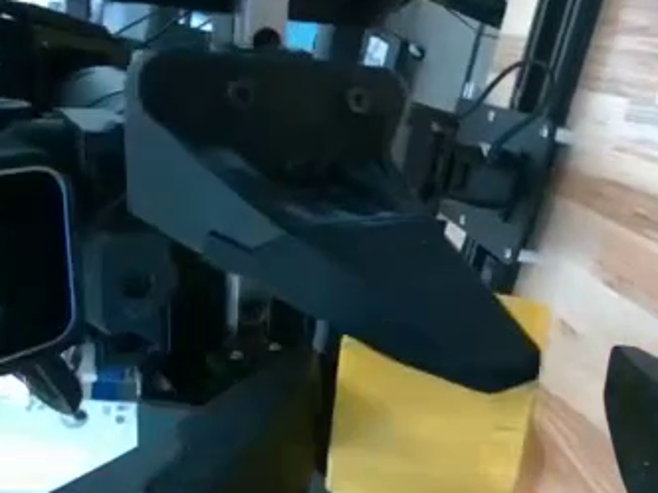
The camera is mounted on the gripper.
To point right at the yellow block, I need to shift 0.7 cm to the left and 0.3 cm down.
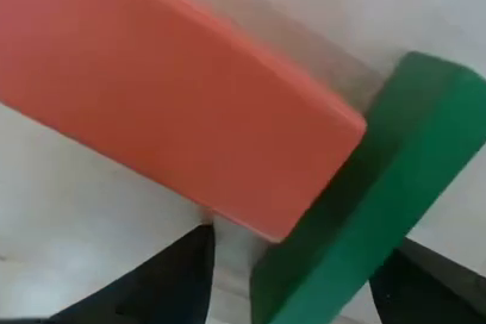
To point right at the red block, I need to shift 2.6 cm to the left and 4.3 cm up.
